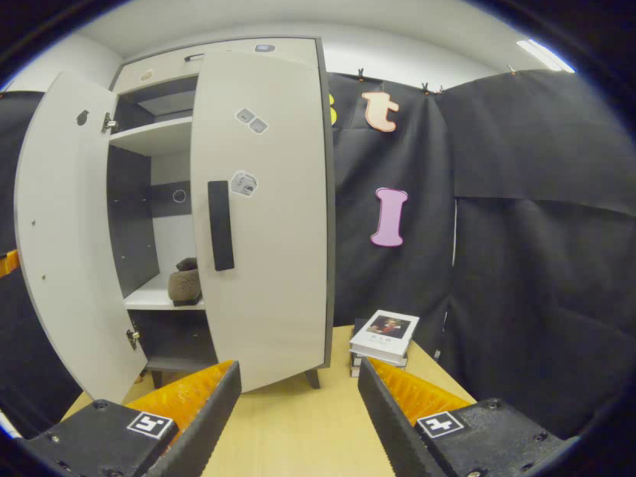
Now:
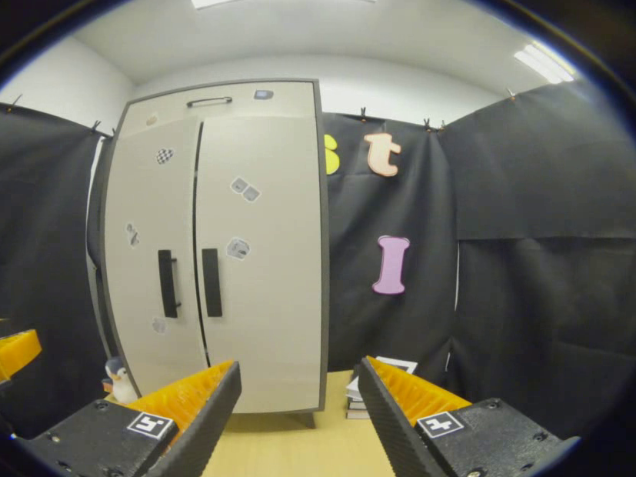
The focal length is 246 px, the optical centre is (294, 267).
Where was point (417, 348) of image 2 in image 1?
[417, 303]
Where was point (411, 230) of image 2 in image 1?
[408, 184]
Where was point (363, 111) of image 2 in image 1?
[360, 71]
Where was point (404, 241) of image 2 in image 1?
[402, 195]
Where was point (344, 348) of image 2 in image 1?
[346, 301]
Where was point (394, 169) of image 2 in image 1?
[392, 125]
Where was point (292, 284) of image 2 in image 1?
[298, 225]
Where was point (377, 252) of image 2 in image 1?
[375, 204]
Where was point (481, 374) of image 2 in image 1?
[480, 336]
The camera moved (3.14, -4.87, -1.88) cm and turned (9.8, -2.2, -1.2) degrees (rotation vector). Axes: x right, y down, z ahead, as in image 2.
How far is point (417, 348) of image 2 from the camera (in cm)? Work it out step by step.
In image 1: (417, 303)
Lens distortion: too large to triangulate
Depth: about 107.3 cm
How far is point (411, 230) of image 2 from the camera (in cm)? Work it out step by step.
In image 1: (408, 184)
Lens distortion: too large to triangulate
Depth: about 106.6 cm
